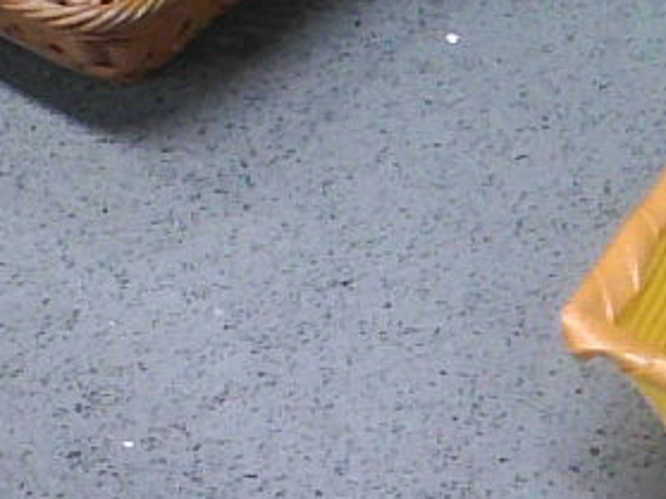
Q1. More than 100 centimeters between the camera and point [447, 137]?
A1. No.

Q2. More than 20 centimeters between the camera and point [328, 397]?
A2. Yes.

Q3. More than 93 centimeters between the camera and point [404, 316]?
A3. No.

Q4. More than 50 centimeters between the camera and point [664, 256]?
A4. No.

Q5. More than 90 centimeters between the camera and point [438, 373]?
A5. No.

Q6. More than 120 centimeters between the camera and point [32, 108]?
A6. No.

